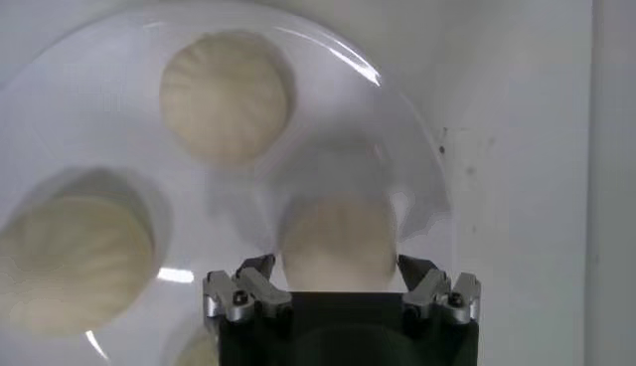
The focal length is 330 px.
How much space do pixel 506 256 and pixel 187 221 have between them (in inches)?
10.08

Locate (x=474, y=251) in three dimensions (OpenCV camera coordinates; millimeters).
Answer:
(126, 55, 267)

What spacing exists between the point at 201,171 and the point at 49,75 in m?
0.10

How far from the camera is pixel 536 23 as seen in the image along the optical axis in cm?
28.0

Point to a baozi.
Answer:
(338, 244)

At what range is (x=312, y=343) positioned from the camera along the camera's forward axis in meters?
0.13

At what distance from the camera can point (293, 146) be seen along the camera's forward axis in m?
0.24

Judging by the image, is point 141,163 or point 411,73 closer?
point 141,163

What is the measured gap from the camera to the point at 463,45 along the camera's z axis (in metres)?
0.27

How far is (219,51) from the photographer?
21.1 centimetres

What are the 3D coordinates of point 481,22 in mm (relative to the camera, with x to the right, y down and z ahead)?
(134, -135, 270)

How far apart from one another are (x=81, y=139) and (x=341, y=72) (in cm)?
17.6

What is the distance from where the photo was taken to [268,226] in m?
0.24

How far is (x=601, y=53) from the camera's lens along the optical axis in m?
0.29

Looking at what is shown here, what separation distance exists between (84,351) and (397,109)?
0.27 metres

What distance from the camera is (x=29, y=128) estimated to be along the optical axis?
0.645ft

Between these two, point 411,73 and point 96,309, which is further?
point 411,73

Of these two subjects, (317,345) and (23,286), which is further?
(23,286)
